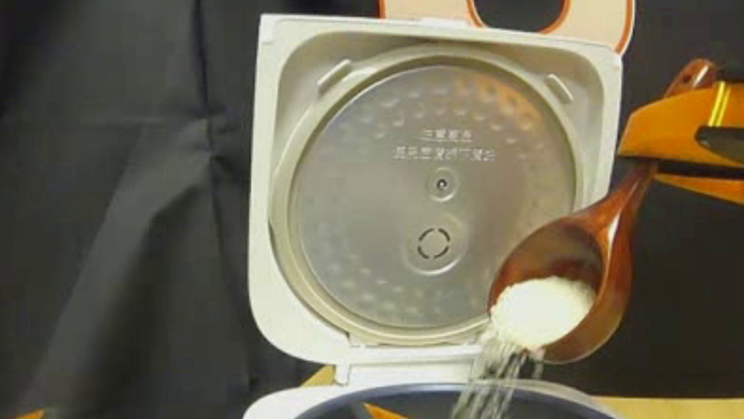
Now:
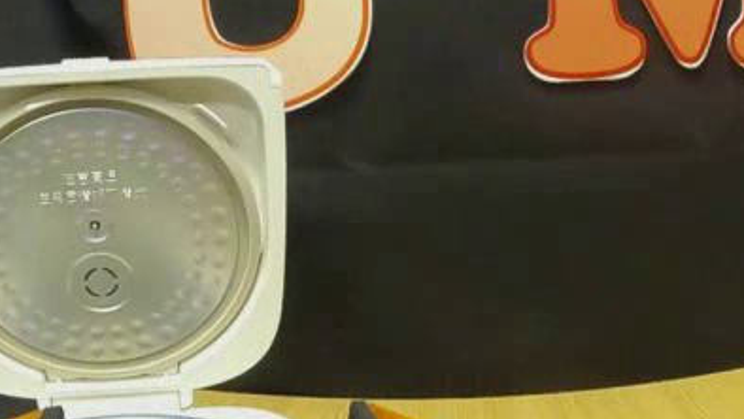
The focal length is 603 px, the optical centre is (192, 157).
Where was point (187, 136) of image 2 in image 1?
[540, 105]
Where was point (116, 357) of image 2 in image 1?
[427, 323]
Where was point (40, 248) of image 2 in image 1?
[383, 204]
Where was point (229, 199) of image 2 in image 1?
[565, 172]
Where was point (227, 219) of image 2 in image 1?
[560, 192]
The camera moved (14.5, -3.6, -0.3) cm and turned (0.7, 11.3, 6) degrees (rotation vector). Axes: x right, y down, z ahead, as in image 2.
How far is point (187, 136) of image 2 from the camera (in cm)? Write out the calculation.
In image 1: (540, 105)
Lens distortion: too large to triangulate
Estimated depth ~ 36.9 cm
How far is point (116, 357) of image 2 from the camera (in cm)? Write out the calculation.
In image 1: (427, 323)
Lens distortion: too large to triangulate
Estimated depth ~ 39.0 cm
